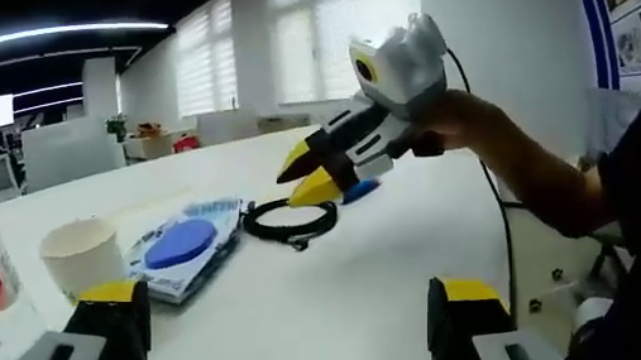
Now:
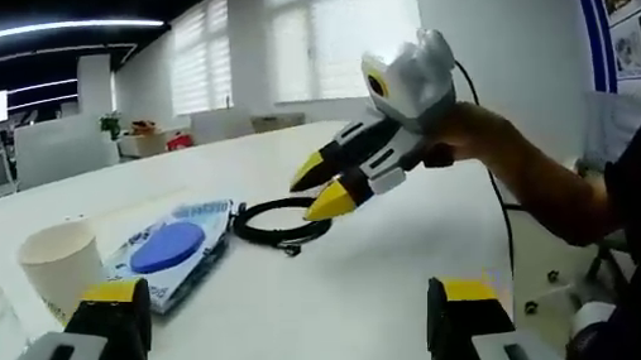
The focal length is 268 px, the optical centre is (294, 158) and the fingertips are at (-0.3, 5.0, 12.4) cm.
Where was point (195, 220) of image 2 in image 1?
[206, 217]
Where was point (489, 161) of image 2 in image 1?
[481, 150]
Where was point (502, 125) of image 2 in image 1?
[493, 112]
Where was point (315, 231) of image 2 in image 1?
[321, 228]
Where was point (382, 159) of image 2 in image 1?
[369, 145]
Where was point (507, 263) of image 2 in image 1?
[506, 260]
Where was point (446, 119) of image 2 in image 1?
[437, 107]
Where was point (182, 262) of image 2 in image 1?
[195, 257]
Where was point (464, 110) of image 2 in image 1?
[455, 97]
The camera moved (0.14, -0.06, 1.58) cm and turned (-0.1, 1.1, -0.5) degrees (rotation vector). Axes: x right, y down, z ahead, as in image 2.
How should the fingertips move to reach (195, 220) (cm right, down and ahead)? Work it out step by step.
Match in image 1: (206, 217)
Lens distortion: small
With the camera's turn undone = (206, 217) rotated by (0.1, -1.1, 0.5) degrees = (200, 216)
Shift in x = 200 - 195 = 5 px, too small to triangulate
Depth ≈ 33.5 cm
Right of the camera ≈ -13.3 cm
Down from the camera ≈ 8.3 cm
From the fingertips = (right, down, depth) - fingertips = (-13.3, 8.3, 33.5) - (-0.3, 5.0, 12.4) = (-13.0, 3.3, 21.1) cm
Would the fingertips close on that exact spot? no
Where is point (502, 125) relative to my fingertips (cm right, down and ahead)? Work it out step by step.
Match in image 1: (493, 112)
Lens distortion: too large to triangulate
Depth ≈ 20.0 cm
Right of the camera ≈ 20.1 cm
Down from the camera ≈ -3.2 cm
From the fingertips = (right, down, depth) - fingertips = (20.1, -3.2, 20.0) - (-0.3, 5.0, 12.4) = (20.4, -8.2, 7.6) cm
Would the fingertips close on that exact spot? no
